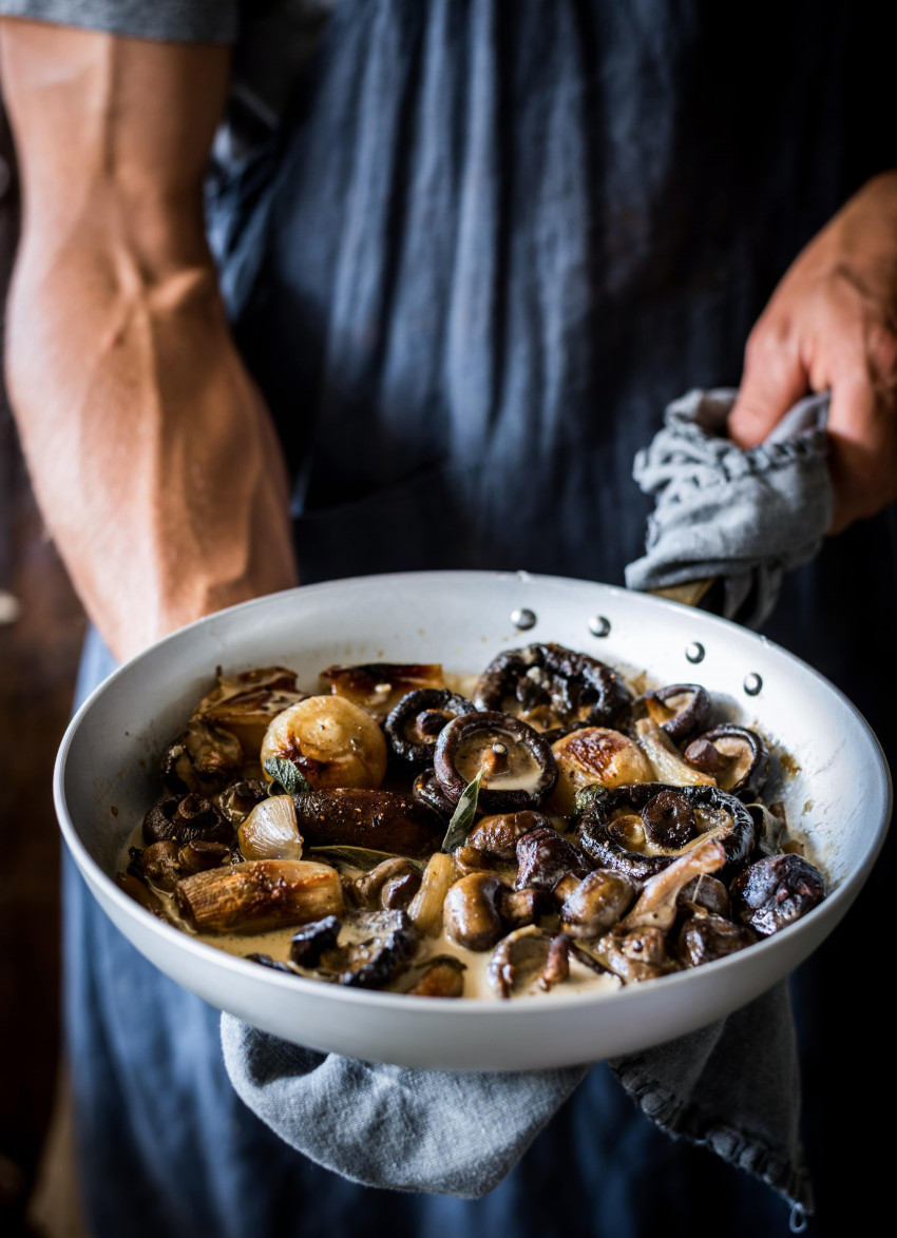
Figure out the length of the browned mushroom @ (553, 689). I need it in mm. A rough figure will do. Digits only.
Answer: 58
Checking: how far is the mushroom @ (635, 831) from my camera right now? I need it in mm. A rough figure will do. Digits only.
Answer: 479
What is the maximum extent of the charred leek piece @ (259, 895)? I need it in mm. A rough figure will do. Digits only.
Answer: 51
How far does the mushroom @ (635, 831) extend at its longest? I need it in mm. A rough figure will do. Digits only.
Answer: 59
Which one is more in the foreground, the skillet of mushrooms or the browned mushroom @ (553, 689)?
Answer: skillet of mushrooms
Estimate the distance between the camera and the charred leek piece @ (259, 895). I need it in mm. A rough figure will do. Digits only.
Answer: 437
